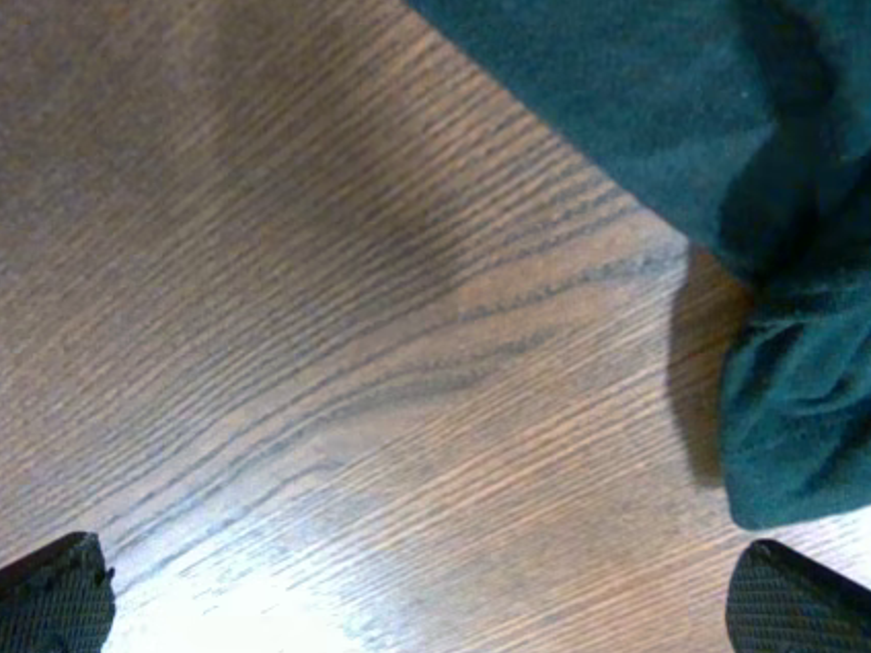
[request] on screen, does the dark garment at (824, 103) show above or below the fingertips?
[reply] above
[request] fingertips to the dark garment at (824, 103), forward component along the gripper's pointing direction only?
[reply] 4.9cm
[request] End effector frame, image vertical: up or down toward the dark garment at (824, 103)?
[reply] up
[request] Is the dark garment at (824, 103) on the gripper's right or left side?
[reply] right
